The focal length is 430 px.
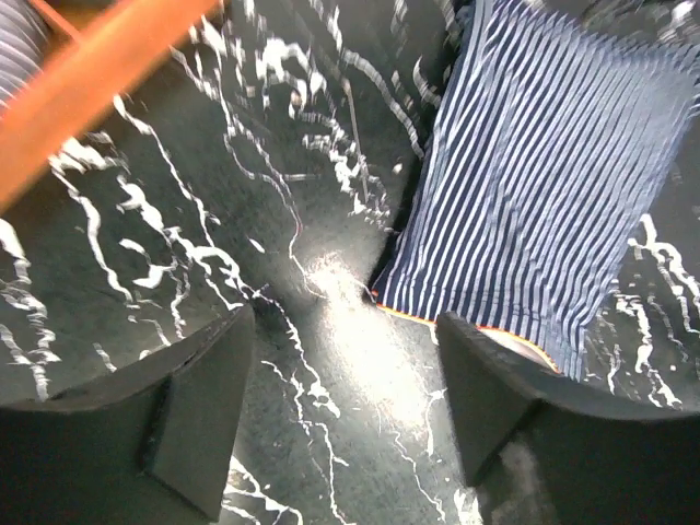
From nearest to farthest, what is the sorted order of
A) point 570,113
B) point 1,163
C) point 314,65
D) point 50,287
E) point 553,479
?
1. point 553,479
2. point 1,163
3. point 50,287
4. point 314,65
5. point 570,113

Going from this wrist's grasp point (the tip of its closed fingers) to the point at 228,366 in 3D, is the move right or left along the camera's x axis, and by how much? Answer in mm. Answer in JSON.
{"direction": "left", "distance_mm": 32}

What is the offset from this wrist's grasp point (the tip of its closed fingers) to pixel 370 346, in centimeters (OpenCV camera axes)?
(1.4, 3.1, 12.0)

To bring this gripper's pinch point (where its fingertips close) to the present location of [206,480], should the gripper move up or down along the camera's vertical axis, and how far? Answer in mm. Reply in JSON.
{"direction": "down", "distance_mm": 31}

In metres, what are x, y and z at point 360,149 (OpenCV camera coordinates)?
(0.006, -0.074, 0.270)

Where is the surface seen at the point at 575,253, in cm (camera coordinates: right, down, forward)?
(15.5, -0.9, 29.2)

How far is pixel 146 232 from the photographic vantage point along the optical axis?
9.51 inches

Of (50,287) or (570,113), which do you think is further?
(570,113)

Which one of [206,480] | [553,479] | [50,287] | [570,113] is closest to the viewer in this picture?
[553,479]

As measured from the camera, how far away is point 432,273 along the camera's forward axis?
262mm

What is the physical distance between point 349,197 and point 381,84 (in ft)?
0.252

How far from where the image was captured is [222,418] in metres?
0.112

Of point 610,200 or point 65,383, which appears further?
point 610,200

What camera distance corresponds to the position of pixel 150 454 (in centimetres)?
7.1

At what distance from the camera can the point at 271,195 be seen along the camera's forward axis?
0.845 feet

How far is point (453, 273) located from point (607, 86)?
0.570 ft

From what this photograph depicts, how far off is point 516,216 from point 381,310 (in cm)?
11.0

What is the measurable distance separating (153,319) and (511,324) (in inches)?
8.10

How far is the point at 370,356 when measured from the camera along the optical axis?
269 mm

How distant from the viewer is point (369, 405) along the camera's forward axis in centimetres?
26.9

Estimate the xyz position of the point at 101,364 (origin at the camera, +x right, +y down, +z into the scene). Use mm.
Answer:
(-139, 55, 235)

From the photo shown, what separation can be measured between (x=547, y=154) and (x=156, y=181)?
9.88 inches

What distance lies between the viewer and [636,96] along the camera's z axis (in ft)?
0.969

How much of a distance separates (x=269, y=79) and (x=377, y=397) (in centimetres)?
20.8

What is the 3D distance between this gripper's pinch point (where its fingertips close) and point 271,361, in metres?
0.122

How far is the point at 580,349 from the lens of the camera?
0.288m

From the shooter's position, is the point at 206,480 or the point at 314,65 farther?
the point at 314,65
